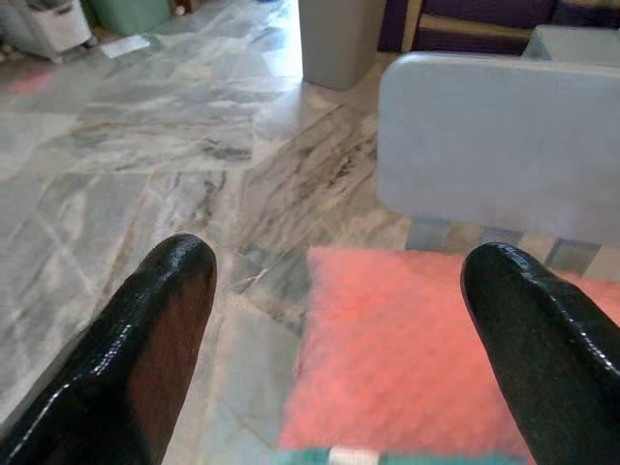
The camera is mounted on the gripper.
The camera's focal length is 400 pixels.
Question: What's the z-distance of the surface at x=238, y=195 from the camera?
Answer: 120.2 centimeters.

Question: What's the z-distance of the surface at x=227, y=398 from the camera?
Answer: 82.0 centimeters.

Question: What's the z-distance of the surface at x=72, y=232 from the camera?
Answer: 109.7 centimeters.

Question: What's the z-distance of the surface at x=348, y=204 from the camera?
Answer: 117.8 centimeters.

